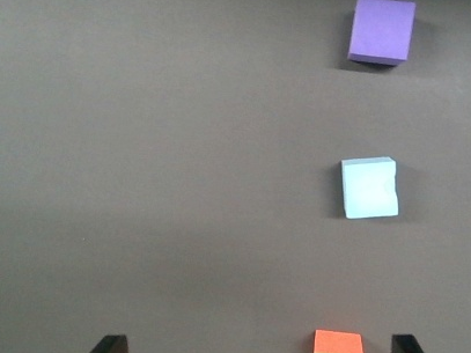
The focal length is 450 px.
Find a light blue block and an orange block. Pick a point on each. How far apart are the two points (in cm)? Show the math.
Light blue block: at (368, 178), depth ≈ 50.6 cm
Orange block: at (338, 350), depth ≈ 56.0 cm
Difference in the image plane ≈ 21.5 cm
Depth difference = 56.0 − 50.6 = 5.4 cm
Distance = √(difference in the image plane² + depth difference²) = √(21.5² + 5.4²) = 22.2 cm
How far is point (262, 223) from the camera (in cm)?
59.0
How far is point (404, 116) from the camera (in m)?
0.552
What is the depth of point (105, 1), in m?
0.566
